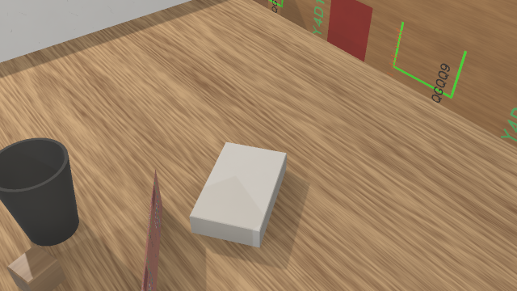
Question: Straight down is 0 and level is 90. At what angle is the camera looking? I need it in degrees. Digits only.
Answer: 49

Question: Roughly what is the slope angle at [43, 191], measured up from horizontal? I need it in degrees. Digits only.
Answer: 83

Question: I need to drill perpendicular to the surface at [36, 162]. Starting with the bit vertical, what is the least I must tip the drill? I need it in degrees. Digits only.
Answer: 83

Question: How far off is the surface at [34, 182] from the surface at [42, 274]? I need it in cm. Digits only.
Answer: 10.0

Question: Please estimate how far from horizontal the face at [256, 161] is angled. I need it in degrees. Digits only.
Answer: 0

